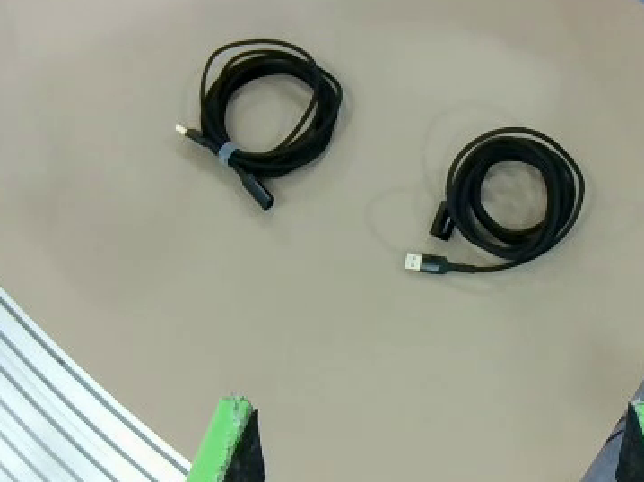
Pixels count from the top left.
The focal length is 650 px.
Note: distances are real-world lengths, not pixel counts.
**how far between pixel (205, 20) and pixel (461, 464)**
0.467 metres

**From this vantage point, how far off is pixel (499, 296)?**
0.516 metres

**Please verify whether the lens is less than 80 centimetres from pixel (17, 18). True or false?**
true

